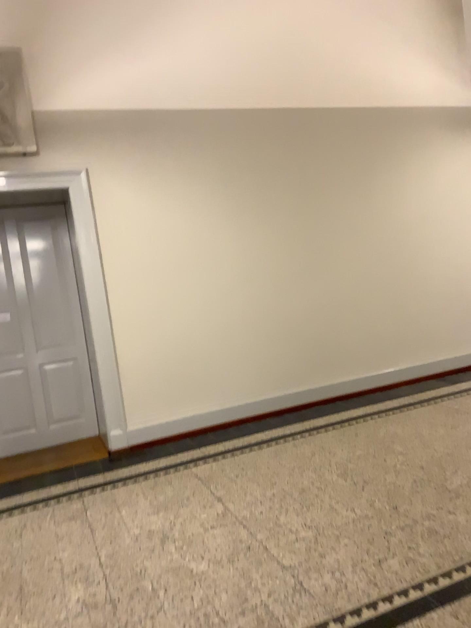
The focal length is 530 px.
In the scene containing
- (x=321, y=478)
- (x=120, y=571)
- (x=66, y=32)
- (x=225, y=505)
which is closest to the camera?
(x=120, y=571)

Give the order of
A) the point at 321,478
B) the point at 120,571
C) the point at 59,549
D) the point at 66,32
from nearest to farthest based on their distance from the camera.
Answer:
the point at 120,571 → the point at 59,549 → the point at 321,478 → the point at 66,32

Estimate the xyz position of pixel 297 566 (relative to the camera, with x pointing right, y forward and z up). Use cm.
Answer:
(29, 254, -123)

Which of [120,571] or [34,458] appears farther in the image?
[34,458]

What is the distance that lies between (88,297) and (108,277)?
0.25 meters

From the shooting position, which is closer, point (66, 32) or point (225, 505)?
point (225, 505)

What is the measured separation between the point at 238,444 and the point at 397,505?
177 centimetres

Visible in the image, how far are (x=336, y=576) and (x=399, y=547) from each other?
401 millimetres

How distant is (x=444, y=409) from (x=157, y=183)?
10.8 ft

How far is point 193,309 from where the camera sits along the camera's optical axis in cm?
489

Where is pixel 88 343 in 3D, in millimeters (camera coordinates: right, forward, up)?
(-1298, 4602, -274)

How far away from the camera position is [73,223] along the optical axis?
4.49 m

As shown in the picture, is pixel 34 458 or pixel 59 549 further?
pixel 34 458

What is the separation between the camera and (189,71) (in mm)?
4758

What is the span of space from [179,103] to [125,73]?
1.72ft

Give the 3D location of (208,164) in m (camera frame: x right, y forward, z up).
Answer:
(-0.26, 4.93, 1.39)

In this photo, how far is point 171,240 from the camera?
4809 millimetres

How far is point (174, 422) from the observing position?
4.82 m

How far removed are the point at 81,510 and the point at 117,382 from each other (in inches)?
51.8

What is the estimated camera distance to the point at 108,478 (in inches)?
160

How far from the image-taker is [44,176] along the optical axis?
436 cm

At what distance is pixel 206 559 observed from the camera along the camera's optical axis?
2.70 m

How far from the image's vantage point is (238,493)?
3496 millimetres
